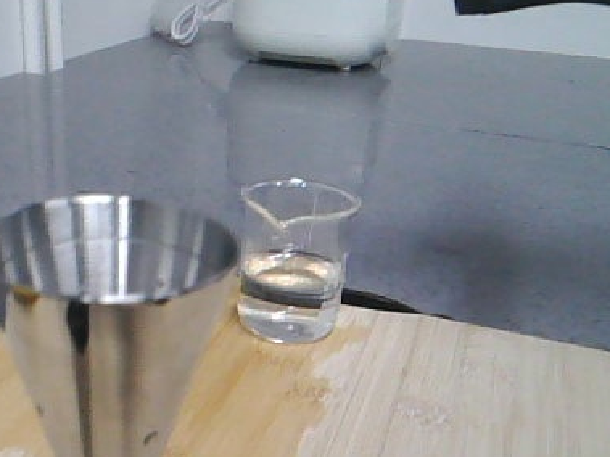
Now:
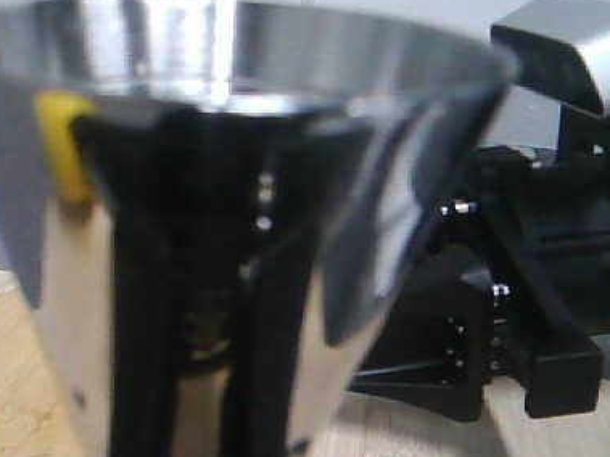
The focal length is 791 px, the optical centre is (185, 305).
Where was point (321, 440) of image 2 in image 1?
[359, 390]
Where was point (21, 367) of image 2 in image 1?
hidden
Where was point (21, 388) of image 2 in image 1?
hidden
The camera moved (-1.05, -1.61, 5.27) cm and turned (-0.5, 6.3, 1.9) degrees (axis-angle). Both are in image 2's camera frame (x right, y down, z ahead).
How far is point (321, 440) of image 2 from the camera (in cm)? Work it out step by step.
Same point in image 1: (359, 390)
Lens distortion: small
Without the rotation = (359, 390) rotated by (0.5, -6.3, -1.9) degrees = (272, 377)
Disparity in y = 377 - 440 = -63 px
Pixels from centre = 377 - 305 = 72 px
Depth = (focal length * move down - pixels from centre * move ahead) / disparity = (791 * (-1.61) - 72 * 5.27) / (-63) = (-1273.51 - 379.44) / (-63) = -1652.95 / (-63) = 26.2 cm
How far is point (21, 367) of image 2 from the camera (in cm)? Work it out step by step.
Same point in image 1: hidden, so can't triangulate
Estimated depth ≈ 29.5 cm
